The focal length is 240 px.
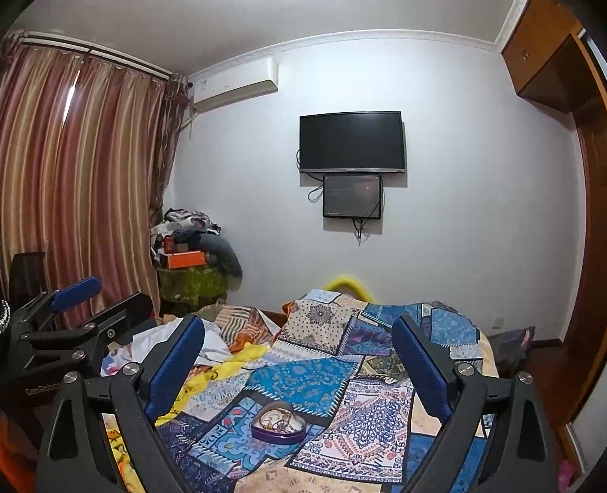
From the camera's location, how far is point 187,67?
1.764m

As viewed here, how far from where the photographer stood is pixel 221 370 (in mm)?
624

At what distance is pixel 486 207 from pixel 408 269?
28.78 inches

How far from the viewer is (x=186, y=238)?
1.666 m

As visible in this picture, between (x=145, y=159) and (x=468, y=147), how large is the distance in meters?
2.593

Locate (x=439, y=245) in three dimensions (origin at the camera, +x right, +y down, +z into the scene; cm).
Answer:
(92.1, -1.4, 147.5)

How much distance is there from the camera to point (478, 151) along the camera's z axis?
1288mm

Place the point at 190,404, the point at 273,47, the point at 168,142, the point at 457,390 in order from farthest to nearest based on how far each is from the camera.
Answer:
1. the point at 168,142
2. the point at 273,47
3. the point at 190,404
4. the point at 457,390

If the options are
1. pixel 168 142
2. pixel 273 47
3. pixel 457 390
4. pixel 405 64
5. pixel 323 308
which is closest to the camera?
pixel 457 390

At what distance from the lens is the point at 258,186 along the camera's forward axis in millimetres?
1873

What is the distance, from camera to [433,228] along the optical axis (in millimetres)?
1478

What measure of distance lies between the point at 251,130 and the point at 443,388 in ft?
6.885

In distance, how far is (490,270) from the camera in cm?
135.1

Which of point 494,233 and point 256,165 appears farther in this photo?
point 256,165

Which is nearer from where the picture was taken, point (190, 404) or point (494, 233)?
point (190, 404)

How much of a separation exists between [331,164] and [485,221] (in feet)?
3.829

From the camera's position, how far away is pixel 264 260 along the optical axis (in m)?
1.924

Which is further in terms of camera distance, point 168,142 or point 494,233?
point 168,142

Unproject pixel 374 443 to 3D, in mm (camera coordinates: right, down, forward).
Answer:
(120, 324, 291)

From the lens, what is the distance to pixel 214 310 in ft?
4.347

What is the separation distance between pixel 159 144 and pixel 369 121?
1.862 meters

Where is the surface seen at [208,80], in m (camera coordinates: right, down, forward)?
(-0.869, -1.569, 1.763)

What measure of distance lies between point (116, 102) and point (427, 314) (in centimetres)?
262.8
